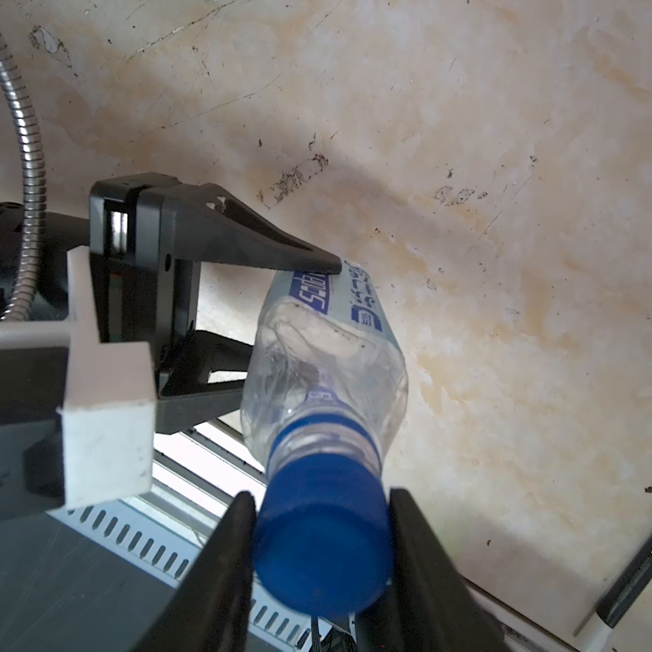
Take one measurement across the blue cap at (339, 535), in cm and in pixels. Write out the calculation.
True size ≈ 2.7 cm
Endpoints: (254, 535), (391, 535)
Apparent size = 391 − 254 = 137 px
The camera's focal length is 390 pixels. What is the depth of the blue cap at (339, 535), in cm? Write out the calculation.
Distance = focal length × true size ÷ apparent size = 390 × 2.7 ÷ 137 = 7.7 cm
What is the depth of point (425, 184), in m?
0.299
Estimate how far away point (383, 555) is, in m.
0.076
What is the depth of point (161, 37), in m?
0.278
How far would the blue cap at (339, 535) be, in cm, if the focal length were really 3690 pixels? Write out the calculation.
Distance = focal length × true size ÷ apparent size = 3690 × 2.7 ÷ 137 = 72.7 cm
